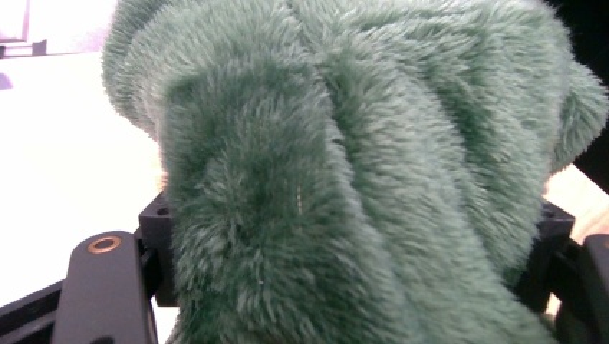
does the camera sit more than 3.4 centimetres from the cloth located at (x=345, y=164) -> yes
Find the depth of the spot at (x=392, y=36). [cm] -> 6.3
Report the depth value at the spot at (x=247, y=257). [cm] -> 6.1
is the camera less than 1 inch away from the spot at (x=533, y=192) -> no
